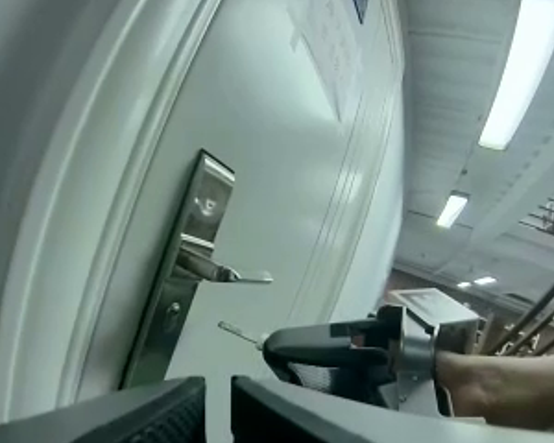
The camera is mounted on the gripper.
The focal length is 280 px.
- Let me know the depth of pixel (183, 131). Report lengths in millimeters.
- Roughly 287 mm
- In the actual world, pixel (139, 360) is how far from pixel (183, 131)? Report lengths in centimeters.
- Roughly 28 cm
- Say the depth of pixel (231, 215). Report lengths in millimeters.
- Roughly 402 mm
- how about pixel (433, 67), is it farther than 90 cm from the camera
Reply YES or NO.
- YES
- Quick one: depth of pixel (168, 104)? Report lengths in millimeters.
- Roughly 256 mm
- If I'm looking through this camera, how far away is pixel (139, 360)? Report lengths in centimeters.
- Roughly 29 cm
